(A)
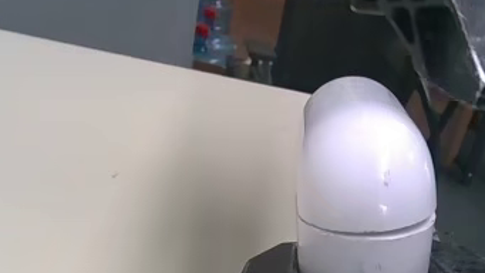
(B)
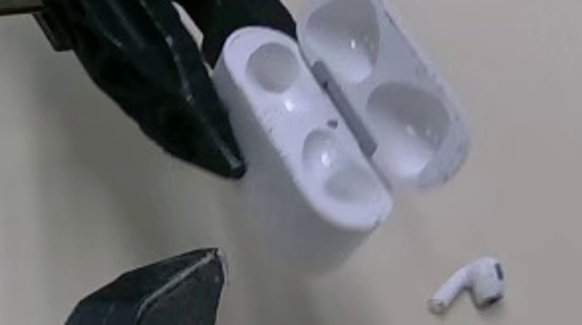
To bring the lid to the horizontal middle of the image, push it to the left.
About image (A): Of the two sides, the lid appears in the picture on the right.
